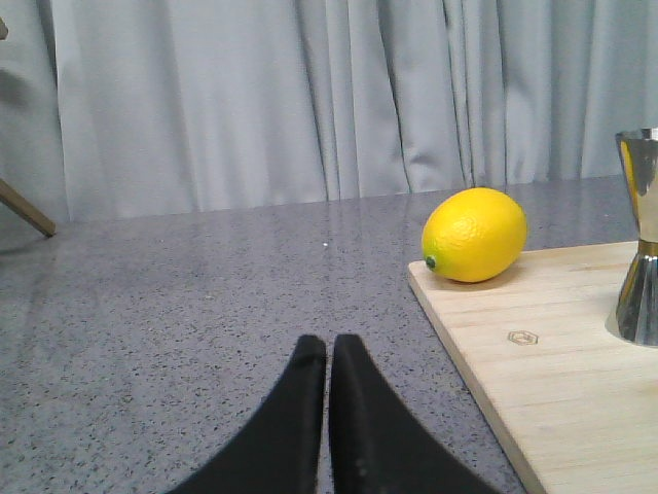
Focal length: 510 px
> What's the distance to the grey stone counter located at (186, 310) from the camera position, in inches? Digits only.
16.6
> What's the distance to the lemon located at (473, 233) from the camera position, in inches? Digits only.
14.0
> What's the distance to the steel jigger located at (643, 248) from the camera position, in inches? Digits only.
11.3
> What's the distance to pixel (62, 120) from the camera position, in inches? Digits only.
26.9
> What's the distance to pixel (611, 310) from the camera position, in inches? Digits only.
12.7
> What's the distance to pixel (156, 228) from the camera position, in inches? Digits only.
26.3
